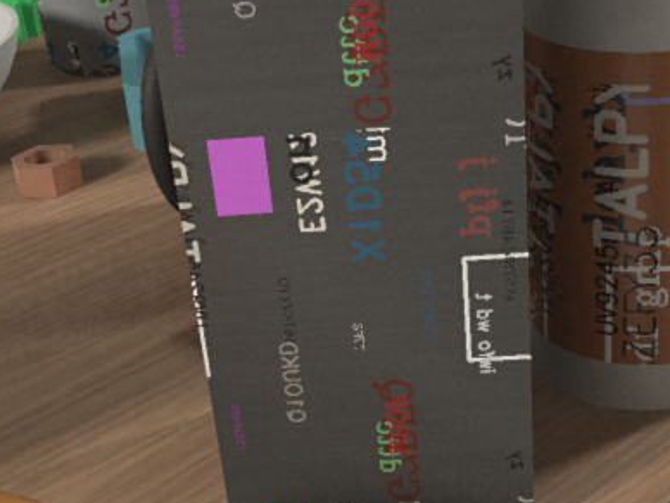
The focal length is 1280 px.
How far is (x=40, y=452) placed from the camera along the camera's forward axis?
369 millimetres

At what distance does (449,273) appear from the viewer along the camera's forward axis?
287 millimetres

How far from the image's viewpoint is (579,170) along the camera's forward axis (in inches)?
13.21

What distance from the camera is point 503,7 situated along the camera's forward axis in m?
0.260

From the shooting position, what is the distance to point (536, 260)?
36.4 centimetres

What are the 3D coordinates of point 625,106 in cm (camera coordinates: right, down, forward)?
(7.3, -3.6, 32.1)

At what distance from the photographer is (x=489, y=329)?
0.293m

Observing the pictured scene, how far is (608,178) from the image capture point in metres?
0.332

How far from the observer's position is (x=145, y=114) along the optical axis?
418 millimetres

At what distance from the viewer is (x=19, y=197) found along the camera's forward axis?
1.773 ft
